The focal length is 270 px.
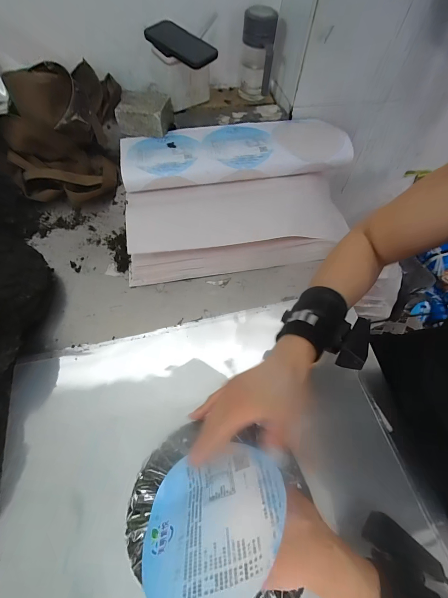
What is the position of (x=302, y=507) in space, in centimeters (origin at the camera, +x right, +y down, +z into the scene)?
(8.0, 21.3, 26.4)

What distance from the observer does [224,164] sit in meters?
0.583

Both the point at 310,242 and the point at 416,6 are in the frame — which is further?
the point at 416,6

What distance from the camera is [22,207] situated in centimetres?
56.3

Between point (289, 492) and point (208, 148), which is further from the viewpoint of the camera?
point (208, 148)

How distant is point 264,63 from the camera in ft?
2.312

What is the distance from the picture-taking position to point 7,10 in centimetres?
58.6

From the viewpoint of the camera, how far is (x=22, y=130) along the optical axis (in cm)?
57.4

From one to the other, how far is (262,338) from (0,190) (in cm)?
60.3

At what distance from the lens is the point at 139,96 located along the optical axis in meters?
0.628

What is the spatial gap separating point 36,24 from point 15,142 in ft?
0.826

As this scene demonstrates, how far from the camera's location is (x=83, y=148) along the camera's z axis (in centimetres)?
62.4

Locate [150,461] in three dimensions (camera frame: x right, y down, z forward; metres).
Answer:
(-0.089, 0.198, 0.316)

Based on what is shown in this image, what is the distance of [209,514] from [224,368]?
229mm

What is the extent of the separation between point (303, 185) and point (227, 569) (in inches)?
26.61

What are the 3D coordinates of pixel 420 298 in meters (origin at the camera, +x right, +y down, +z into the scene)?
(0.847, 0.005, 1.186)

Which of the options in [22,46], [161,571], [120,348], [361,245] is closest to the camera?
[161,571]

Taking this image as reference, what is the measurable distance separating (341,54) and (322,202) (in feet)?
1.158

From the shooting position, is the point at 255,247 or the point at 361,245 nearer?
the point at 361,245

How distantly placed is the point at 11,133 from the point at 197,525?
0.760 m

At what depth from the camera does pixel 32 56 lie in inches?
25.78

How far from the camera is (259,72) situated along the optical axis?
729mm

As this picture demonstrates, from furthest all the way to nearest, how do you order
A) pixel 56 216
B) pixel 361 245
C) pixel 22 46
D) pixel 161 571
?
pixel 22 46 > pixel 56 216 > pixel 361 245 > pixel 161 571
